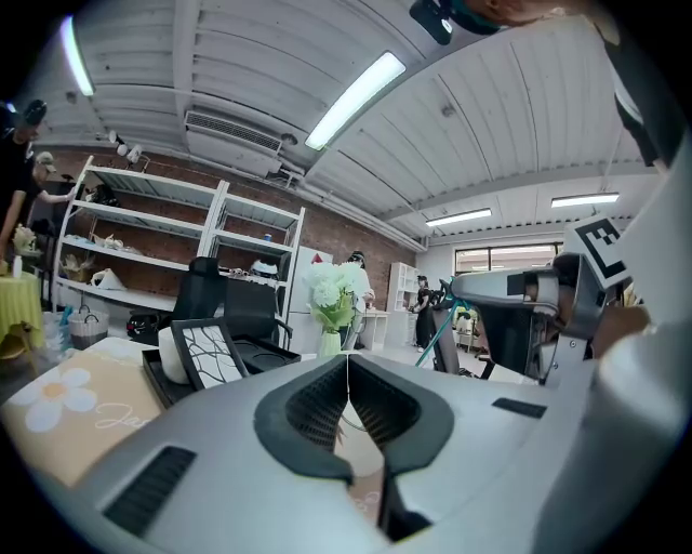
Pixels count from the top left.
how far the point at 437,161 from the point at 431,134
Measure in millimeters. 459 millimeters
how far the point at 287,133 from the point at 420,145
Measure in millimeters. 1542 millimeters
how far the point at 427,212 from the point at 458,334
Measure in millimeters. 2873 millimeters
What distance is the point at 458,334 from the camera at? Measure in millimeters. 3251 millimeters
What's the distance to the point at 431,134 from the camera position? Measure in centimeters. 138.7 centimeters
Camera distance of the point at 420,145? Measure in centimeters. 158.3 centimeters
